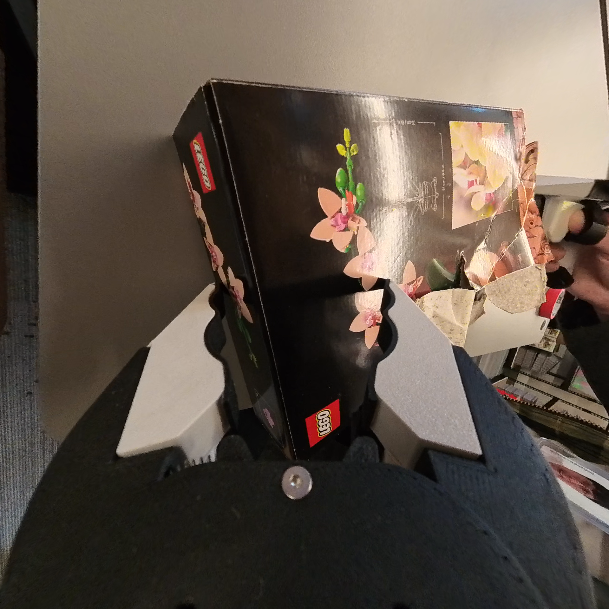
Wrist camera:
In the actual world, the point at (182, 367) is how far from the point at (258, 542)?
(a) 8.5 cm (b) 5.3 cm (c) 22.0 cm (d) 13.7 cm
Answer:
(b)
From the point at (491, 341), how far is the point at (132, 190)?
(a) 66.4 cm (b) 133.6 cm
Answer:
(a)
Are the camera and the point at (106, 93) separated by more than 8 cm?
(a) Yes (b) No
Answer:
(a)
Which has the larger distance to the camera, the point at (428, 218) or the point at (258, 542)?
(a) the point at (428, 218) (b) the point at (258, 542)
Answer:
(a)
